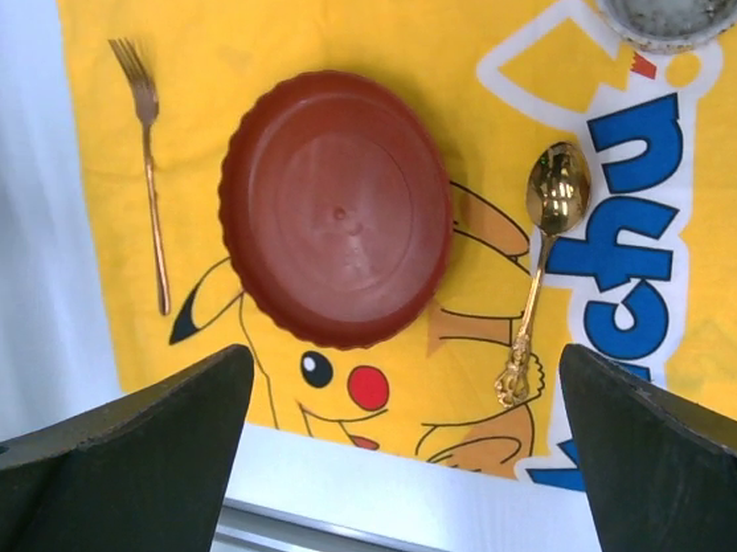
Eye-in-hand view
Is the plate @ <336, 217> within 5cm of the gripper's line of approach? No
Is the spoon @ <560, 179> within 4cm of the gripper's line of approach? No
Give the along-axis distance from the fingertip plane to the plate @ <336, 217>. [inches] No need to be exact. 7in
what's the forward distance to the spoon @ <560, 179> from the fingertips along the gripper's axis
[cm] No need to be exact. 13cm
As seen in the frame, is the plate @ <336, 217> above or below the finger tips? Above
